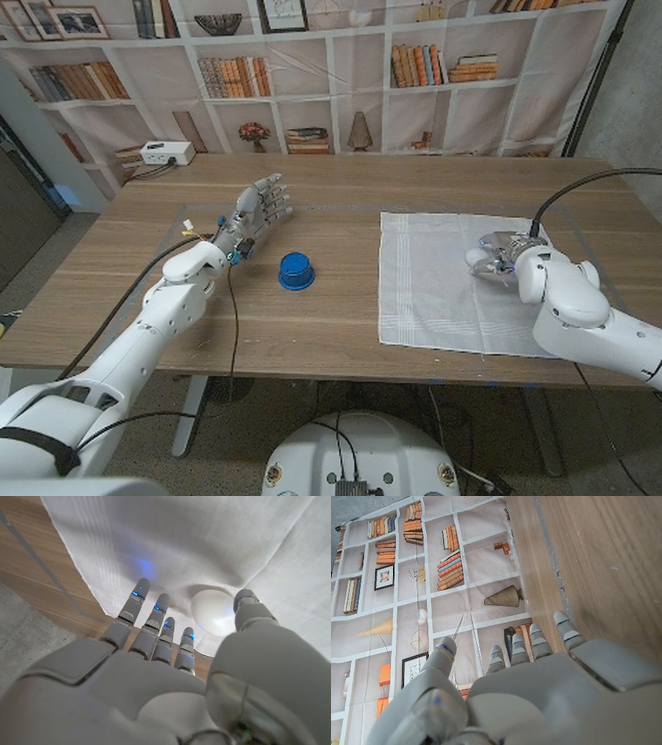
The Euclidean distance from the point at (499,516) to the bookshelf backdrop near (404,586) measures 45.2 cm.
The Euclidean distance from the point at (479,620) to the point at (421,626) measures 20.5 cm.
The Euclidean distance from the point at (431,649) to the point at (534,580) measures 36.2 cm.
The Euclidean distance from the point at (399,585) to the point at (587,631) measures 64.6 cm.
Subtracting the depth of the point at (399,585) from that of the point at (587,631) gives -39.3 cm.
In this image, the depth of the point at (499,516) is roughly 63.3 cm.
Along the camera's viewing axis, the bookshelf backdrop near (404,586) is 58.1 cm out.
